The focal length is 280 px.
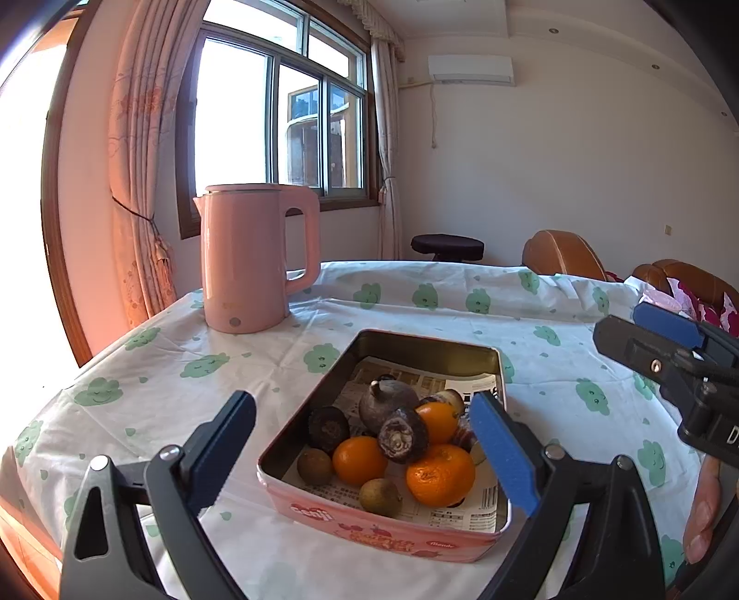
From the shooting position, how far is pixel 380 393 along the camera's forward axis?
0.207 meters

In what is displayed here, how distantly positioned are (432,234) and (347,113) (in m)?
1.304

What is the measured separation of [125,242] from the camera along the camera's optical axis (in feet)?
2.081

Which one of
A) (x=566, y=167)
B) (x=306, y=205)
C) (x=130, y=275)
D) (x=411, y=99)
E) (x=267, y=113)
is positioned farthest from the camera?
(x=411, y=99)

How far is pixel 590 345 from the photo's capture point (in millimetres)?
328

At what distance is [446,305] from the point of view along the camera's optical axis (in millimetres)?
459

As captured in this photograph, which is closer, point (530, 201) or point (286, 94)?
point (286, 94)

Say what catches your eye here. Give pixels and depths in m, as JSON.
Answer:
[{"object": "cloud-print cloth", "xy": [554, 323], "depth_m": 0.409}, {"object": "dark stool", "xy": [446, 245], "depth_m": 1.998}, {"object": "pink kettle", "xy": [254, 258], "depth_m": 0.368}, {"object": "pink tin box", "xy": [393, 537], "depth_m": 0.117}]

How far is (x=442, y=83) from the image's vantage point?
188.7 cm

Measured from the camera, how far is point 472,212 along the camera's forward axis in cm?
228.2

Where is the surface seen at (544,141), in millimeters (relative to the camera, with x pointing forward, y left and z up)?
(1717, -1595, 1525)

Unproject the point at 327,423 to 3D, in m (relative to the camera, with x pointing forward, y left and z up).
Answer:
(0.202, 0.026, -0.081)

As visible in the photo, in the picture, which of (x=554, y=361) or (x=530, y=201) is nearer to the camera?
(x=554, y=361)

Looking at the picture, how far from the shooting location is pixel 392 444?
0.167 m

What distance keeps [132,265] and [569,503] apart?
1.014 metres

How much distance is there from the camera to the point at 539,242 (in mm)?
1524

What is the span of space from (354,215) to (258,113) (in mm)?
1077

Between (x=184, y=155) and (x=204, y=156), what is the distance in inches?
7.27
